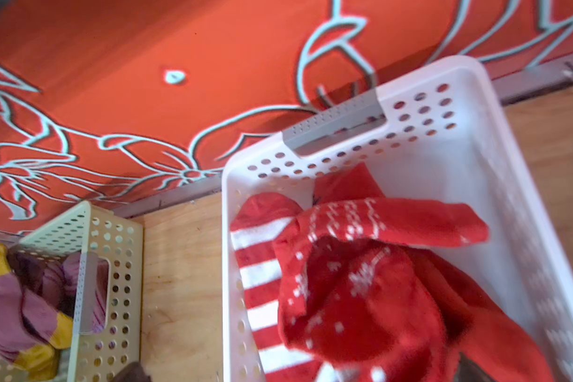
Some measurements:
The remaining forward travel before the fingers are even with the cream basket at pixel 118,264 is 9.9 in.
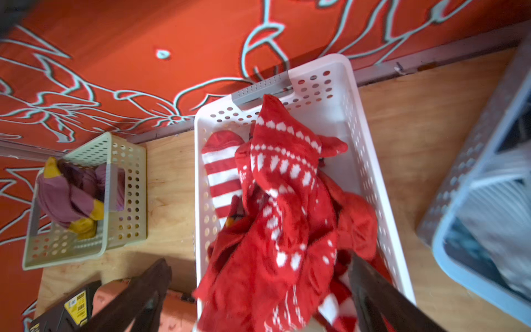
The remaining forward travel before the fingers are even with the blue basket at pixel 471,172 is 2.4 in.
